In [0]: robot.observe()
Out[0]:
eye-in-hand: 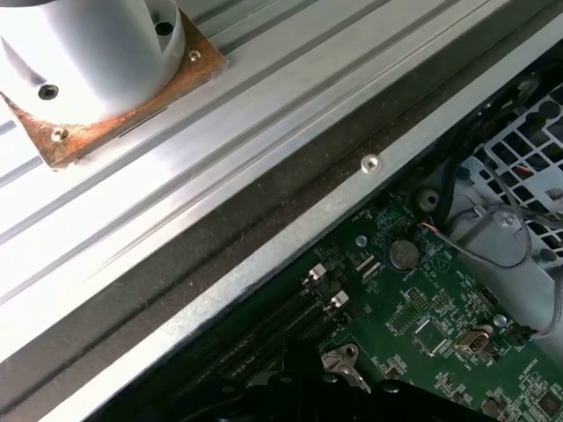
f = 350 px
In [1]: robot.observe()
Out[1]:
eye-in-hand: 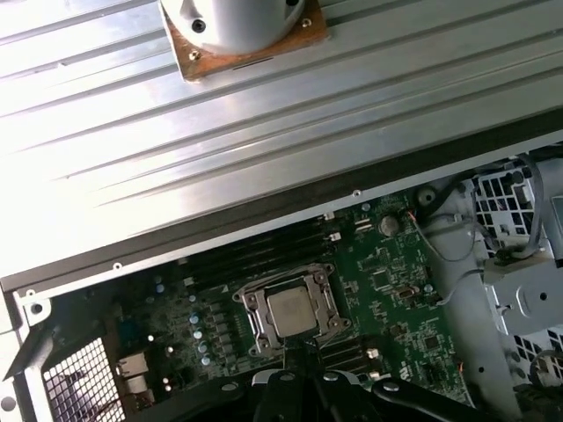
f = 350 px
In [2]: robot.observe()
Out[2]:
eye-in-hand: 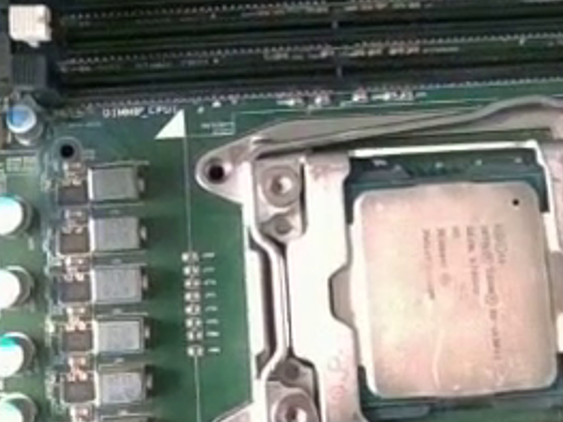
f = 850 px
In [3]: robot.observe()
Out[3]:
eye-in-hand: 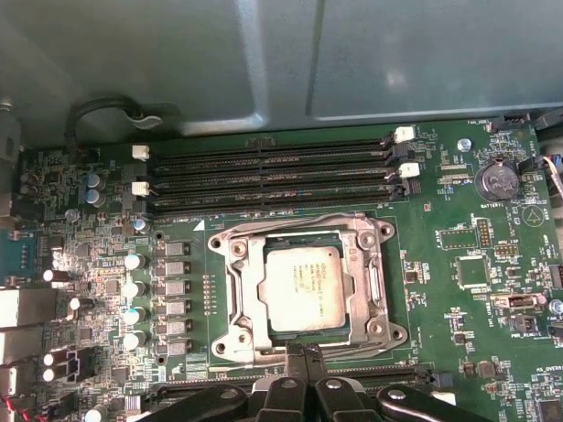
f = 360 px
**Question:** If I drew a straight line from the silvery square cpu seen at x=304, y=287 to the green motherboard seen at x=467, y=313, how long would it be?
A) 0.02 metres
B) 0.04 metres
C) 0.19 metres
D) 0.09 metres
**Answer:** D)

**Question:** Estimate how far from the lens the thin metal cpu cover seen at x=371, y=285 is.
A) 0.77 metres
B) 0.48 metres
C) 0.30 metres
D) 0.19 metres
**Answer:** D)

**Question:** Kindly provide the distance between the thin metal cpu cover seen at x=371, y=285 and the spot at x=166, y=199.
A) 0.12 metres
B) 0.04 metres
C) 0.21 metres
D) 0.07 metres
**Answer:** A)

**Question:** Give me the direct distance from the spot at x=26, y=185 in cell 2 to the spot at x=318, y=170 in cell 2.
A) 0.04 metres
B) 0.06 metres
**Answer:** B)

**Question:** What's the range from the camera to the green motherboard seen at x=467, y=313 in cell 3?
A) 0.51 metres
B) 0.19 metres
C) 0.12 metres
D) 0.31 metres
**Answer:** B)

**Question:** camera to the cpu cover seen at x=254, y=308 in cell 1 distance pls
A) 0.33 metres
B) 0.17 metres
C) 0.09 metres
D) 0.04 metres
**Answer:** A)

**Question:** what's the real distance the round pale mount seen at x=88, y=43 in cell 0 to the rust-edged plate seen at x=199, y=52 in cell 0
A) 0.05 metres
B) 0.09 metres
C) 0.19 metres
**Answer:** B)

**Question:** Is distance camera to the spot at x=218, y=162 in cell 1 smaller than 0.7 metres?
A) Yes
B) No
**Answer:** A)

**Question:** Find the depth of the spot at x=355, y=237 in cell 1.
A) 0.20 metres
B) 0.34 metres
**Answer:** B)

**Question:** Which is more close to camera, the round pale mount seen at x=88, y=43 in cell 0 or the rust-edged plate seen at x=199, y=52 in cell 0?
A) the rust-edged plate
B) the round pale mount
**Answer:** B)

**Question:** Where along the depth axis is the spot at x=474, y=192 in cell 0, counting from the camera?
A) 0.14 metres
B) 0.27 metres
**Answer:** B)

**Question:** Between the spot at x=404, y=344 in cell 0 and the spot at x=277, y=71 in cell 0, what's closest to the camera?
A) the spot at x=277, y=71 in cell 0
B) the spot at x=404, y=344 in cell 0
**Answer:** B)

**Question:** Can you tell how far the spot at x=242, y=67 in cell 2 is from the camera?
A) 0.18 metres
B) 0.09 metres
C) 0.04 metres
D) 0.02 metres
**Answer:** A)

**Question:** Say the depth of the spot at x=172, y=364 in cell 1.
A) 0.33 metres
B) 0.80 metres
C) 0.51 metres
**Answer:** A)

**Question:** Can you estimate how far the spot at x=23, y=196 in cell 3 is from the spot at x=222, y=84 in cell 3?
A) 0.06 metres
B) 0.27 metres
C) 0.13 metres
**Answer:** C)

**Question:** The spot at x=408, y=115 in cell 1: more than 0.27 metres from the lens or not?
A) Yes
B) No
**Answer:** A)

